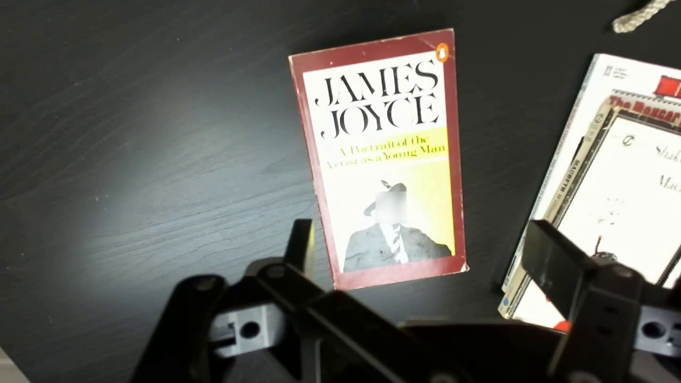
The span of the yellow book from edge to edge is 102 mm.
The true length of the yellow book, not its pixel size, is 175 mm.
